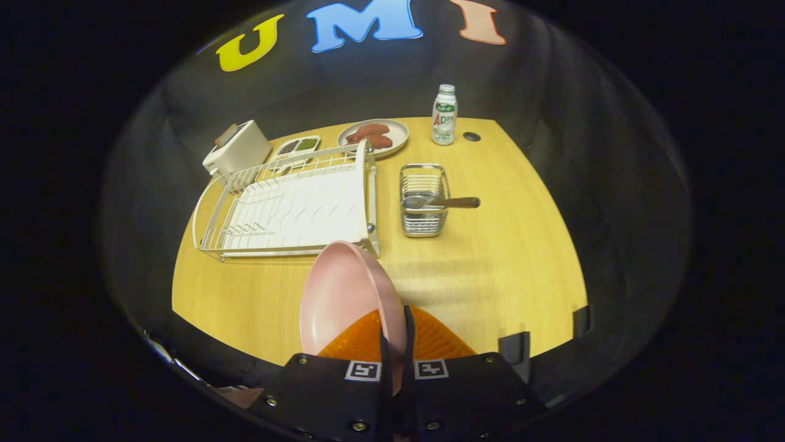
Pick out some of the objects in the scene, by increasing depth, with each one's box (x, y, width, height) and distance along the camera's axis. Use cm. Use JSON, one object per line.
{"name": "metal wire basket", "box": [399, 163, 51, 74], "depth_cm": 33.6}
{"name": "spoon with brown handle", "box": [403, 195, 77, 14], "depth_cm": 35.9}
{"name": "white plastic bottle", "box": [431, 84, 27, 61], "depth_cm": 38.5}
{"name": "white dish rack", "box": [192, 140, 187, 121], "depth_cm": 40.2}
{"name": "round white plate", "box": [337, 118, 72, 40], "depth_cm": 51.3}

